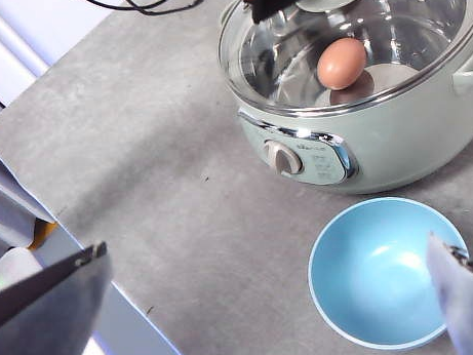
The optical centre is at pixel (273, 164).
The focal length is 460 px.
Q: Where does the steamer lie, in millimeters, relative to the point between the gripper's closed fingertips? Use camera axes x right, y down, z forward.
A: 101, -42, 237
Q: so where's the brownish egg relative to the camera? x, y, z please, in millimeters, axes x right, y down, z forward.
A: 66, -99, 451
